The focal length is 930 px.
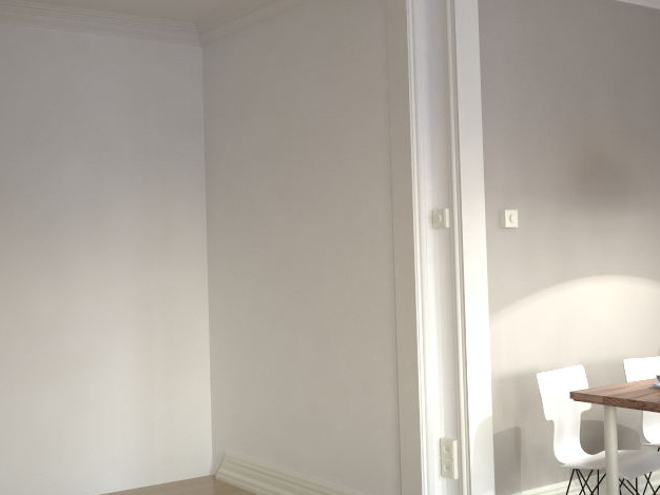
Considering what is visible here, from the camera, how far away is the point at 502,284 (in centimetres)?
451

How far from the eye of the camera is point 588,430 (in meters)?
4.85

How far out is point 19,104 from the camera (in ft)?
16.9

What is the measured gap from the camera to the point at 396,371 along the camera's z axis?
14.2 feet

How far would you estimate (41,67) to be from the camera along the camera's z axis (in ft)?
17.1

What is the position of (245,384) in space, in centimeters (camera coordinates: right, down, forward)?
(-50, 80, 546)

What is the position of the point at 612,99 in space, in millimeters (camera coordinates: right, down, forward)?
(1513, -796, 5034)

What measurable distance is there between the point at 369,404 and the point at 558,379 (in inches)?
35.0

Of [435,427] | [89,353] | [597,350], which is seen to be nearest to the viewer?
[435,427]

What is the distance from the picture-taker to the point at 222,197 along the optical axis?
18.5ft

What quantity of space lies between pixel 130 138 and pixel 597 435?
3105 mm

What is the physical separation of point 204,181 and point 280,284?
1057mm

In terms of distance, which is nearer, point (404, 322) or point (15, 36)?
point (404, 322)

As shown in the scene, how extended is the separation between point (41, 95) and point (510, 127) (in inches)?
103

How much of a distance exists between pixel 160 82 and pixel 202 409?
202 centimetres

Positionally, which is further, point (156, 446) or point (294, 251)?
point (156, 446)

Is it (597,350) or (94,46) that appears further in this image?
(94,46)

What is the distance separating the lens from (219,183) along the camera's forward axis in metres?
5.67

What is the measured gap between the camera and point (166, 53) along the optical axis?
224 inches

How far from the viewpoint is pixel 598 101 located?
4966 mm

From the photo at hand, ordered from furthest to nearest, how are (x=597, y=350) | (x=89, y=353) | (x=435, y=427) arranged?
(x=89, y=353)
(x=597, y=350)
(x=435, y=427)

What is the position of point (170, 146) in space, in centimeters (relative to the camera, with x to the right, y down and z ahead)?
(-98, -62, 568)

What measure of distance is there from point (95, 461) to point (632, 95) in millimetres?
3647
